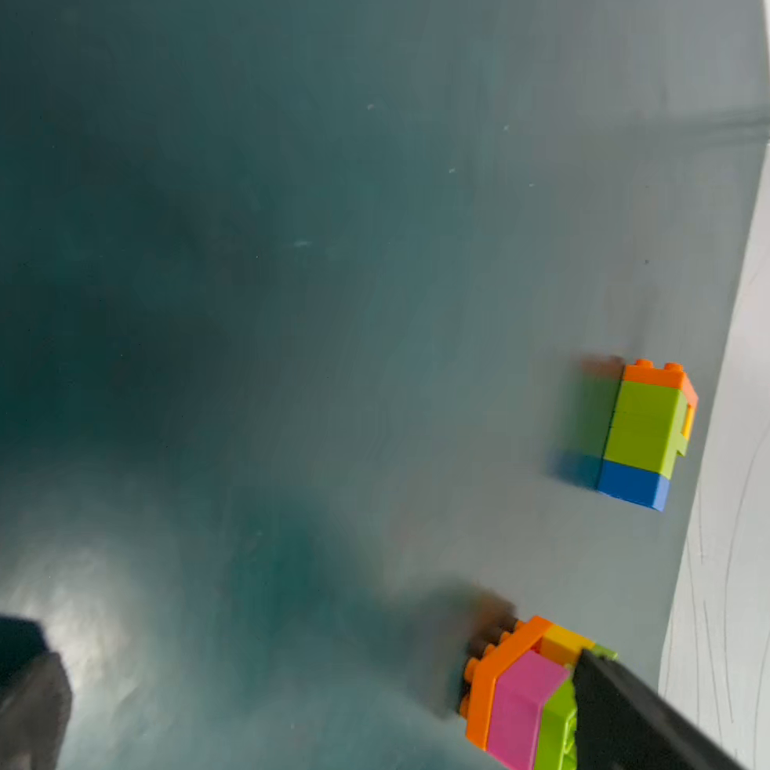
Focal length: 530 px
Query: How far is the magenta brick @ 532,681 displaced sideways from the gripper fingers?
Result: It's 8.2 cm right.
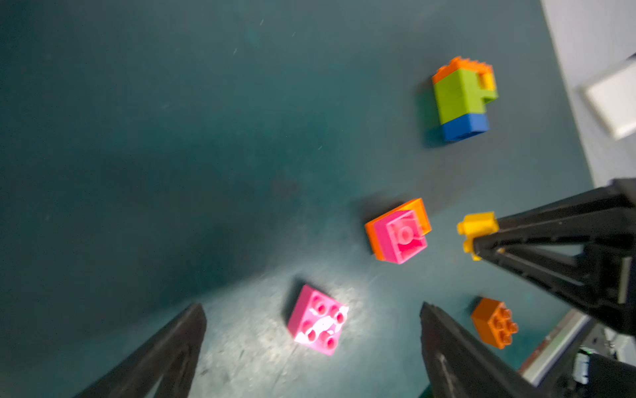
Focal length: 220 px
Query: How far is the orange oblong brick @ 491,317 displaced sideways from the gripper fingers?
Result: It's 18.0 cm right.
